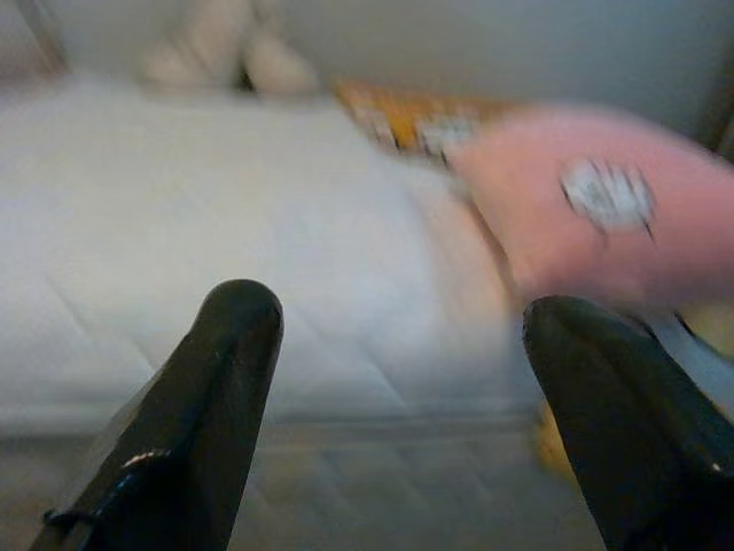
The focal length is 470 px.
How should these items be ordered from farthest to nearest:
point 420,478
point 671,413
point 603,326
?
point 420,478 → point 603,326 → point 671,413

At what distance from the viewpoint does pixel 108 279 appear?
421 mm

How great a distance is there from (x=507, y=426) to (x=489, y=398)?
0.04m

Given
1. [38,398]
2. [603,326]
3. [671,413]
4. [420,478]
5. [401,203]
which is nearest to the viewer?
[671,413]

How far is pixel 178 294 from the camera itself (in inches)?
16.45

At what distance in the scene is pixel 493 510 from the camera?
509 mm

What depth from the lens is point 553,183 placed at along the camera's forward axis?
0.43 metres

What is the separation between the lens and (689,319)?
46.4 centimetres

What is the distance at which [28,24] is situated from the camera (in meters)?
1.01

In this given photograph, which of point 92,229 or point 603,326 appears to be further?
point 92,229

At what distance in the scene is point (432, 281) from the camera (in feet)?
1.57

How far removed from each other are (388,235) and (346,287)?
0.393 feet

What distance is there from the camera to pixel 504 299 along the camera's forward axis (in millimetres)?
464

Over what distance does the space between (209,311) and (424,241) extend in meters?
0.47

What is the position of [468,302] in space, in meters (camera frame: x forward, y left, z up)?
(0.458, -0.096, -0.026)

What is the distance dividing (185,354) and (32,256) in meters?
0.46

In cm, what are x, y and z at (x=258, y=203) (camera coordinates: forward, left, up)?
(59.4, 14.2, 9.1)

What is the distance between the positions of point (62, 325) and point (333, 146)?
1.966 ft

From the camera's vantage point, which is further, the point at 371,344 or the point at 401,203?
the point at 401,203

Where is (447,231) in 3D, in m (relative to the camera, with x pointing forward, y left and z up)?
(0.580, -0.096, 0.055)

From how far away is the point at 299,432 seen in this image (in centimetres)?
40.8

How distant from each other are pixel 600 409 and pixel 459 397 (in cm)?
37.1

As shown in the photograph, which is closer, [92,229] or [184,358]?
[184,358]
